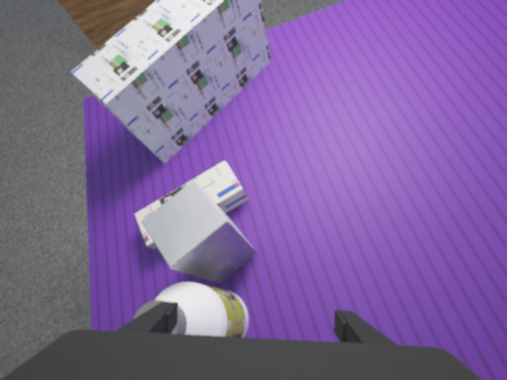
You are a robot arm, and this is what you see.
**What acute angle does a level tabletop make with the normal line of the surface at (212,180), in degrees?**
90 degrees

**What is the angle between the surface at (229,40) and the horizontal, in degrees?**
90 degrees

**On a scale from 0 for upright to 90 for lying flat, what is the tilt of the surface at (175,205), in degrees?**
90 degrees

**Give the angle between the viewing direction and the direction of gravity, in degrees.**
25 degrees

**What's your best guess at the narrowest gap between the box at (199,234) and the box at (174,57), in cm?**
12.4 cm

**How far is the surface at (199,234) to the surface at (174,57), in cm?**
19.3 cm

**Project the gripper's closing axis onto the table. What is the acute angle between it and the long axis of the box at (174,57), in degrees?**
49 degrees

